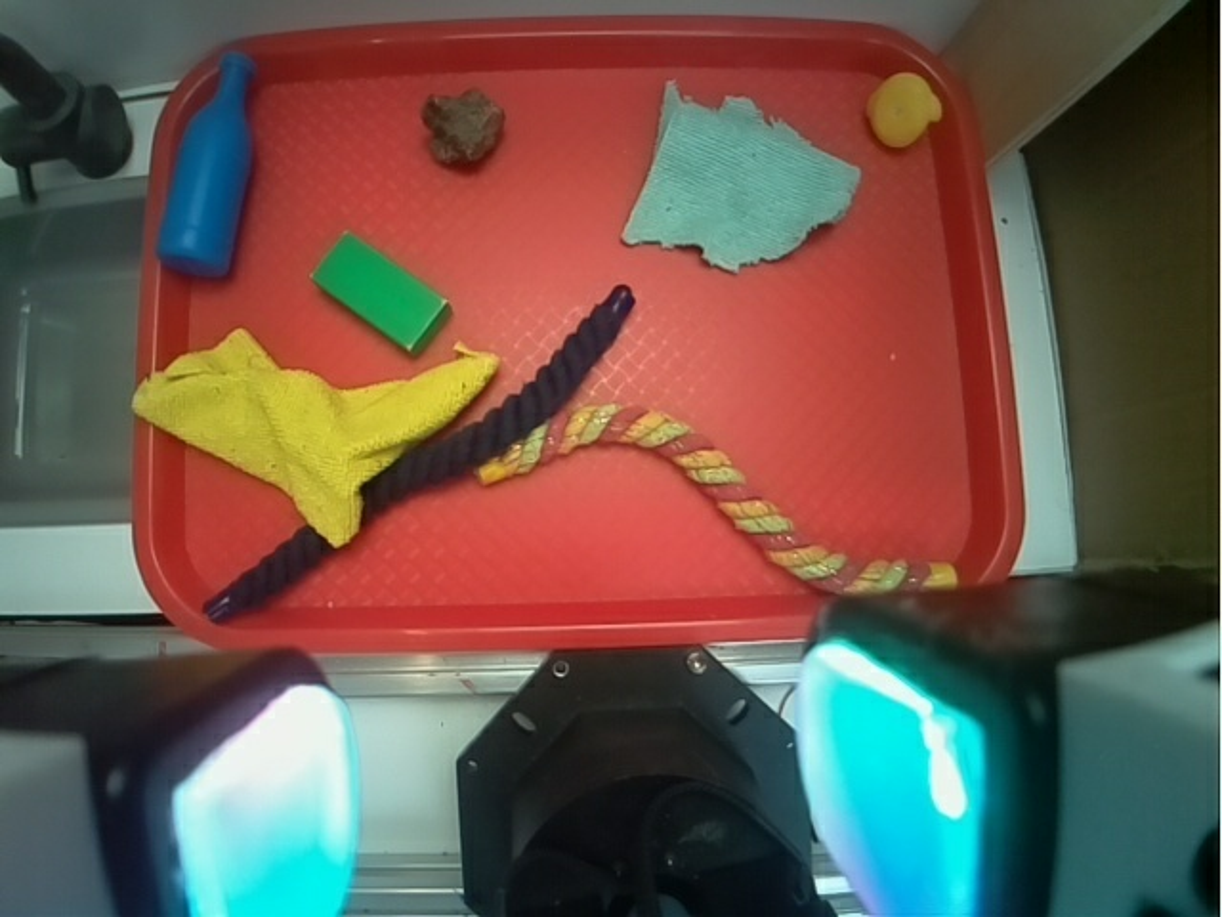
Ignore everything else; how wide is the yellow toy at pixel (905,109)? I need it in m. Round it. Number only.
0.04
